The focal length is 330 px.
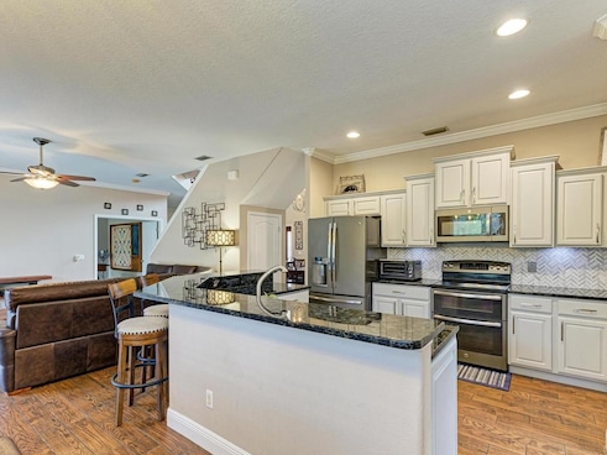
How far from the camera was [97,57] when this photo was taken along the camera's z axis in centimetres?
246

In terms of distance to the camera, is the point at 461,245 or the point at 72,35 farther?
the point at 461,245

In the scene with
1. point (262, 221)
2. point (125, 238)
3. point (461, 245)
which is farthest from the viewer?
point (125, 238)

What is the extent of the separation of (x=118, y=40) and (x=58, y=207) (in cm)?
586

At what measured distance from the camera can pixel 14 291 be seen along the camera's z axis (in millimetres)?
3030

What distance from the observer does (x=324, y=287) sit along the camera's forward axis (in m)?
4.49

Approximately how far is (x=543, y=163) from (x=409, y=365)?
3.15 metres

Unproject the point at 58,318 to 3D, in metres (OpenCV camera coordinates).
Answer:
(-2.46, 0.91, 3.20)

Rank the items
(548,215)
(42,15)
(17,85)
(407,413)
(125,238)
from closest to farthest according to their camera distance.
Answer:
1. (407,413)
2. (42,15)
3. (17,85)
4. (548,215)
5. (125,238)

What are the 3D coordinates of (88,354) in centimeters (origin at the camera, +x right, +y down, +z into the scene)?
(-229, 135, 339)

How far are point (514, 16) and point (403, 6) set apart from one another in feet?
2.34

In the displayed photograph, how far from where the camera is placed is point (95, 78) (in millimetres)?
2771

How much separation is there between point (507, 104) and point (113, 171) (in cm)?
635

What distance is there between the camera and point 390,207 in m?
4.49

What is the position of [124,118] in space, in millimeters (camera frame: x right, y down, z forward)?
(-2000, -1209, 3673)

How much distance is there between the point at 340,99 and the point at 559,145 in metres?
2.52

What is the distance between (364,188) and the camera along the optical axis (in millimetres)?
5035

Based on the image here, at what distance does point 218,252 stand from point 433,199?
3.81m

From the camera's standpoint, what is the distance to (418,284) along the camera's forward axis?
3.95 meters

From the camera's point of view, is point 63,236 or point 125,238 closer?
point 63,236

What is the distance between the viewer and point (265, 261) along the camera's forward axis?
6191 mm

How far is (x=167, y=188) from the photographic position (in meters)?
8.41
